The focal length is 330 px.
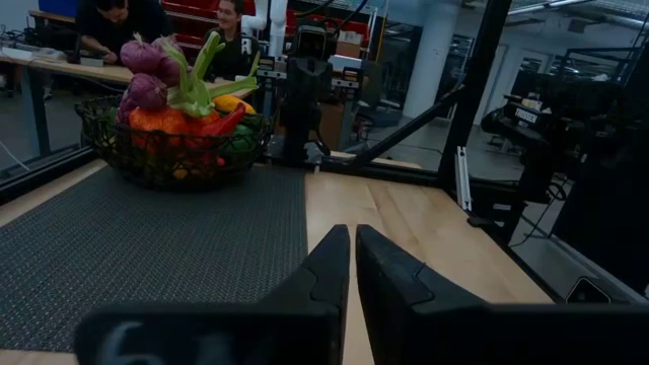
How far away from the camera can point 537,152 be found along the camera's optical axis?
784 millimetres

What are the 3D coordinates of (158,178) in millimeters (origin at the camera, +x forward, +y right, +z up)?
(502, -258, 10)

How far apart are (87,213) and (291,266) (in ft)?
0.92

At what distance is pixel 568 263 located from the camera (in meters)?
2.46

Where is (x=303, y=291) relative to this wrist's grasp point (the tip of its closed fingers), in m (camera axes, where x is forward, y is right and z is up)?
(-0.046, -0.015, -0.001)

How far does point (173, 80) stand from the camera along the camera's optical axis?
1.547 ft

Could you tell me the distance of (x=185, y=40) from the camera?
224.9 cm

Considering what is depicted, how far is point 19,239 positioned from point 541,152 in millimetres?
959

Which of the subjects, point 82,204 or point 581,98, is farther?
point 581,98

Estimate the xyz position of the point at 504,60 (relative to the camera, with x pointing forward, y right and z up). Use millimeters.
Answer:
(5009, 2735, 1928)

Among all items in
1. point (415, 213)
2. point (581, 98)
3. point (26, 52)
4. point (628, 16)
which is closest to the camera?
point (415, 213)

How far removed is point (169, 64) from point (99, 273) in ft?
0.96

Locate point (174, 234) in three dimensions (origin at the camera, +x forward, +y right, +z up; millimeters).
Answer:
(421, -195, -63)

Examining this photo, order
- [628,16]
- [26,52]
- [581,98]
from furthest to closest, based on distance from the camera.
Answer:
[628,16] > [26,52] > [581,98]

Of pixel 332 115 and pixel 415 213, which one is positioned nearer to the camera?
pixel 415 213

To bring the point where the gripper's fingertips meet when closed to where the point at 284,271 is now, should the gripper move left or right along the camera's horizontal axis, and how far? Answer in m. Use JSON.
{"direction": "left", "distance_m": 0.060}

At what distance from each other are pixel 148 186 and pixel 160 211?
0.07 metres

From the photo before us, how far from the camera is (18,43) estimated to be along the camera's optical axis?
2051 millimetres

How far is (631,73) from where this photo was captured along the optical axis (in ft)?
7.39

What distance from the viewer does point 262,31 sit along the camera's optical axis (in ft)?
7.29

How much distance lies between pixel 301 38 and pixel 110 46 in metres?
2.20

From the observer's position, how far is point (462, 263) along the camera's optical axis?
1.573 ft

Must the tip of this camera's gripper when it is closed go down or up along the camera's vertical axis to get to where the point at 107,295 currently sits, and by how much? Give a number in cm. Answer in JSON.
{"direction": "down", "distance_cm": 8.6}

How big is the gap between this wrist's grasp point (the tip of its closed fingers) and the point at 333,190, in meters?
0.55

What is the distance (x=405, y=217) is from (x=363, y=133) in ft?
10.88

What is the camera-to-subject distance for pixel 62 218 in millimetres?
408

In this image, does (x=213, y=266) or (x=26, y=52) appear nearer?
(x=213, y=266)
